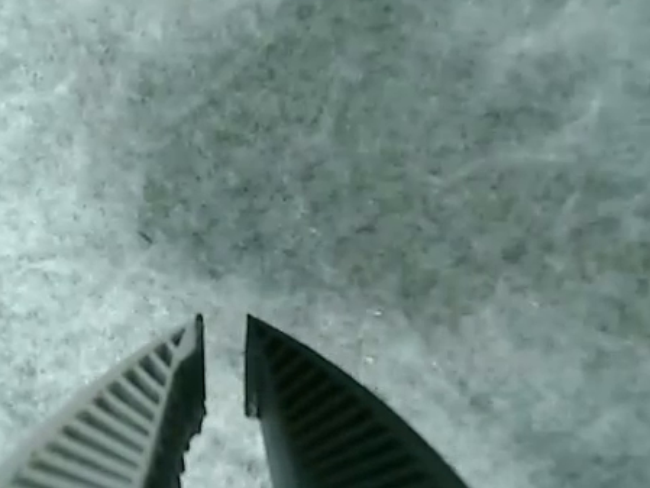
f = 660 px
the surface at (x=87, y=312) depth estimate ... 4.9 in
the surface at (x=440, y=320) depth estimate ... 4.7 in
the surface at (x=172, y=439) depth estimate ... 3.7 in
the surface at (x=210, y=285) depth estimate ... 4.8 in
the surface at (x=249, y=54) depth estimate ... 4.4 in
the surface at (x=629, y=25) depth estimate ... 4.2 in
